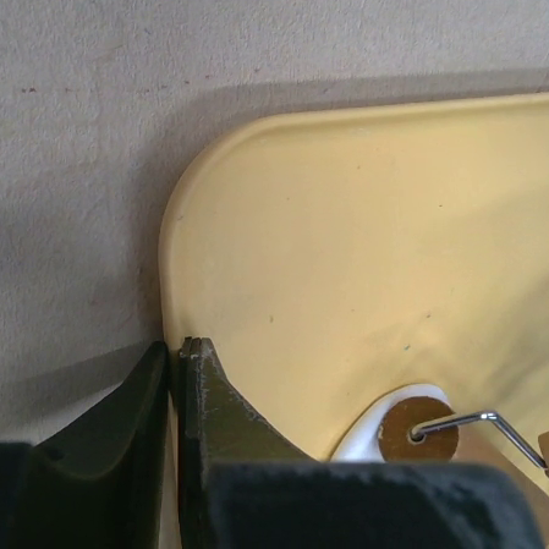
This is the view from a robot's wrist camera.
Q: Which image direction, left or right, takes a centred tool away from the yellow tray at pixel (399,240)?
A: Left.
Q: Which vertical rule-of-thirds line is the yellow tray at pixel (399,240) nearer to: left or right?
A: Right.
